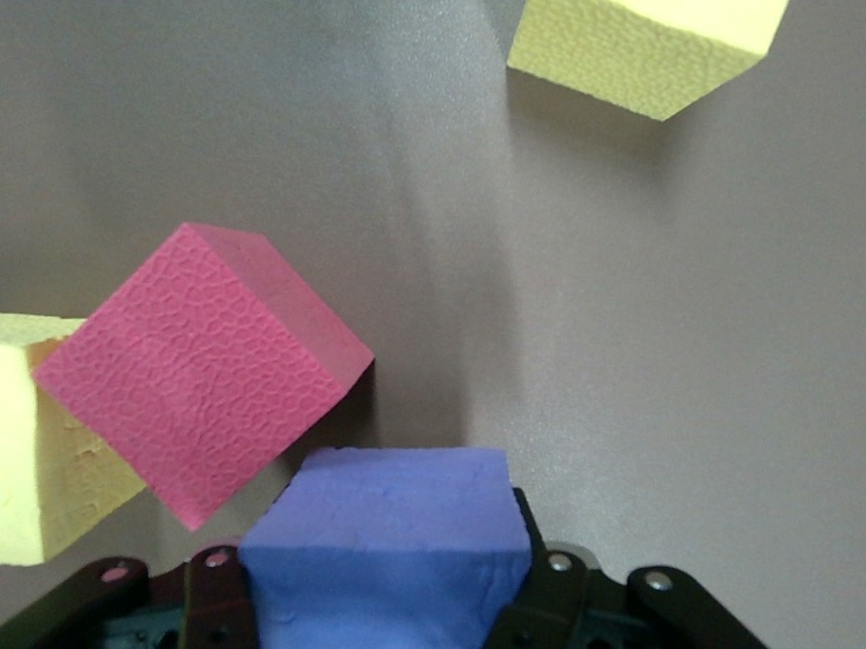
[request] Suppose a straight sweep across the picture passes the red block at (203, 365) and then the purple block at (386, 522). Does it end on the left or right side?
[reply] Right.
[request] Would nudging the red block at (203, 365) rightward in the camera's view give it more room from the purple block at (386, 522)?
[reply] No.
